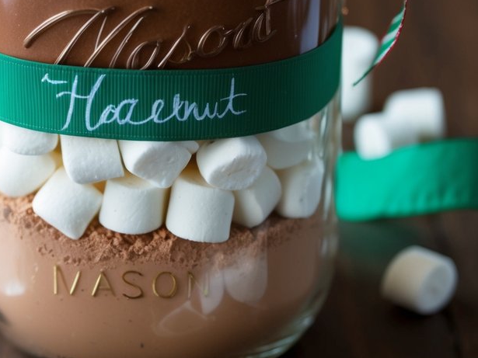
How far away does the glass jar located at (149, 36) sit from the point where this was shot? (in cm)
37.2 cm
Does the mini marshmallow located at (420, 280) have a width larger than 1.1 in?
no
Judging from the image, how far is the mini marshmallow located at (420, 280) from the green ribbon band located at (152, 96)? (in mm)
93 mm
